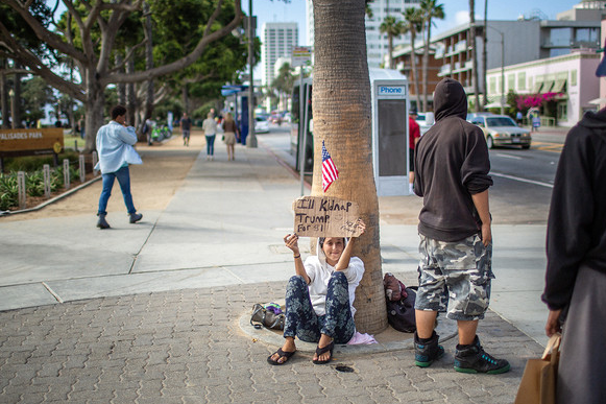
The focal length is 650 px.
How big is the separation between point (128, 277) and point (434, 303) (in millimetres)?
4058

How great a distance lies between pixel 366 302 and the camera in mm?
5225

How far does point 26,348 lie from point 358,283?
8.64 feet

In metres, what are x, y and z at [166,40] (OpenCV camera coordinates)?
(-6.89, -8.15, 33.15)

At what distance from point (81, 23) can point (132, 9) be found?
276 centimetres

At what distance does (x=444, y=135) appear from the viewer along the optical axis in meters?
4.28

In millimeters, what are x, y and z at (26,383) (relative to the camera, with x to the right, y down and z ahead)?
(-1859, 1221, 4442)

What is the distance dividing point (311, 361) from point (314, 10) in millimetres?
2816

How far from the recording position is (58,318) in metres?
5.89

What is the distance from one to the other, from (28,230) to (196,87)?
2251 inches

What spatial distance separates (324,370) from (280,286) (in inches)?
90.8

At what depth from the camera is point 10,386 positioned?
4389mm

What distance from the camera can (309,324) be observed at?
4785 millimetres

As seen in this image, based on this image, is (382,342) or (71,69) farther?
(71,69)

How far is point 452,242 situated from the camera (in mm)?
4258

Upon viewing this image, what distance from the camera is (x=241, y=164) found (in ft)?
75.8

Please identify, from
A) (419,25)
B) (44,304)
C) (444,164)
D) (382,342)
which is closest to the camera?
(444,164)

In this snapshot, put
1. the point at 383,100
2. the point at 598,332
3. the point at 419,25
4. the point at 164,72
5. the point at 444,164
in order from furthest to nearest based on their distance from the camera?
1. the point at 419,25
2. the point at 164,72
3. the point at 383,100
4. the point at 444,164
5. the point at 598,332

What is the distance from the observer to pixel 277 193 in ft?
48.5

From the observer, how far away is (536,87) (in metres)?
64.2

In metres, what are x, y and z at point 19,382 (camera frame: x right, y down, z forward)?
(-1.92, 1.22, 4.46)

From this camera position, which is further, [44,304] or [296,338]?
[44,304]

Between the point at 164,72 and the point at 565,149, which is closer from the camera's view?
the point at 565,149
